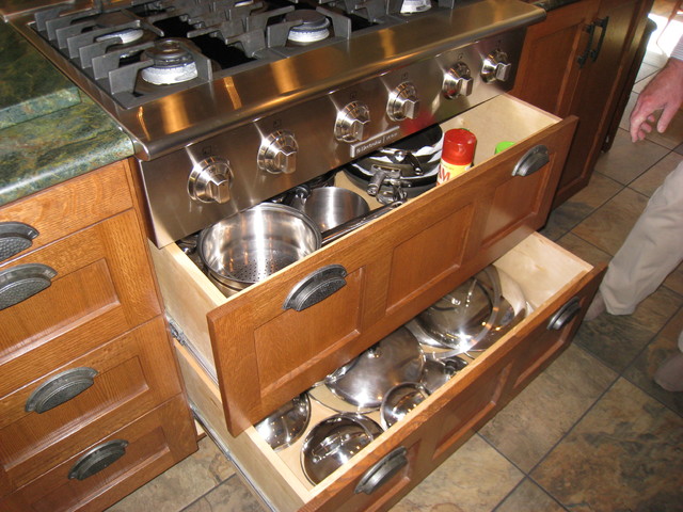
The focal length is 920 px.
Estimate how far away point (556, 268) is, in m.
1.972
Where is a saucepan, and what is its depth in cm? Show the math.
Location: (265, 242)
Endpoints: (201, 261), (399, 204)
Apparent size = √((399 − 201)² + (261 − 204)²) = 206 px
Actual size ≈ 38.6 cm
Depth = focal length × actual size / apparent size = 920 × 38.6 / 206 = 172.4 cm
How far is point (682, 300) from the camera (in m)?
2.388
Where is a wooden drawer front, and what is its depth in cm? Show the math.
Location: (376, 278)
Endpoints: (219, 381), (571, 131)
Apparent size = √((571 − 219)² + (381 − 131)²) = 432 px
Actual size ≈ 74.2 cm
Depth = focal length × actual size / apparent size = 920 × 74.2 / 432 = 158.0 cm
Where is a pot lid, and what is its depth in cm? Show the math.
Location: (379, 370)
Endpoints: (336, 395), (419, 346)
Apparent size = √((419 − 336)² + (395 − 346)²) = 96 px
Actual size ≈ 20.2 cm
Depth = focal length × actual size / apparent size = 920 × 20.2 / 96 = 193.6 cm
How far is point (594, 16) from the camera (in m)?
2.065
